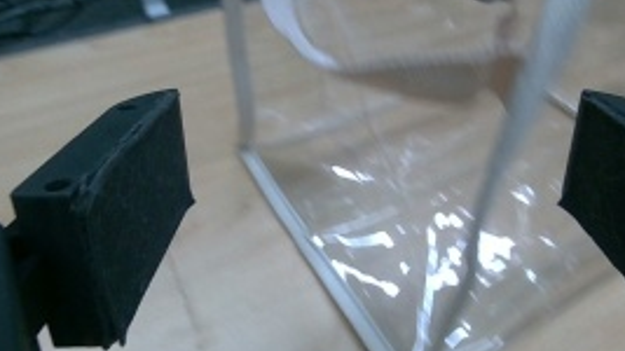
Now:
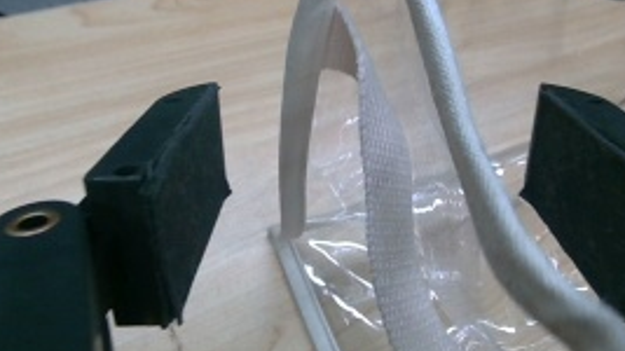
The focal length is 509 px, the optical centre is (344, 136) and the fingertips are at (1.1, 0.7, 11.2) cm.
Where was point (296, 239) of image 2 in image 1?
[258, 152]
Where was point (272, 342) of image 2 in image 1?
[241, 212]
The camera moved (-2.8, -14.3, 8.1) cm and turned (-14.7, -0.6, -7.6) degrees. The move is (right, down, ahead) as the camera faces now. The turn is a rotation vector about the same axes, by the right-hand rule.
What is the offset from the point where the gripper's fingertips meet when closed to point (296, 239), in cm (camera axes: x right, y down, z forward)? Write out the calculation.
Same point in image 1: (258, 152)
Lens distortion: small
Without the rotation = (258, 152) rotated by (14.7, 0.6, 7.6) degrees = (269, 8)
Parallax in y = 8 − 239 = -231 px
Pixels from centre = 8 − 136 = -128 px
Depth = (focal length × move down − pixels from centre × move ahead) ÷ parallax = (509 × (-14.3) − (-128) × 8.1) ÷ (-231) = (-7278.7 − (-1036.8)) ÷ (-231) = -6241.9 ÷ (-231) = 27.0 cm
Right of the camera = (x − centre x) × depth ÷ focal length = (296 − 344) × 27.0 ÷ 509 = -2.5 cm
Down from the camera = (y − centre y) × depth ÷ focal length = (239 − 136) × 27.0 ÷ 509 = 5.5 cm
From the fingertips = (right, down, depth) − fingertips = (-2.5, 5.5, 27.0) − (1.1, 0.7, 11.2) = (-3.6, 4.8, 15.8) cm
Is that point where the fingertips would close? no
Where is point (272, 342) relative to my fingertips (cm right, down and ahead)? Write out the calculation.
Same point in image 1: (241, 212)
Lens distortion: small
Without the rotation = (241, 212) rotated by (14.7, 0.6, 7.6) degrees = (246, 67)
Parallax in y = 67 − 342 = -275 px
Pixels from centre = 67 − 136 = -69 px
Depth = (focal length × move down − pixels from centre × move ahead) ÷ parallax = (509 × (-14.3) − (-69) × 8.1) ÷ (-275) = (-7278.7 − (-558.9)) ÷ (-275) = -6719.8 ÷ (-275) = 24.4 cm
Right of the camera = (x − centre x) × depth ÷ focal length = (272 − 344) × 24.4 ÷ 509 = -3.5 cm
Down from the camera = (y − centre y) × depth ÷ focal length = (342 − 136) × 24.4 ÷ 509 = 9.9 cm
From the fingertips = (right, down, depth) − fingertips = (-3.5, 9.9, 24.4) − (1.1, 0.7, 11.2) = (-4.6, 9.2, 13.2) cm
Is that point where the fingertips would close? no
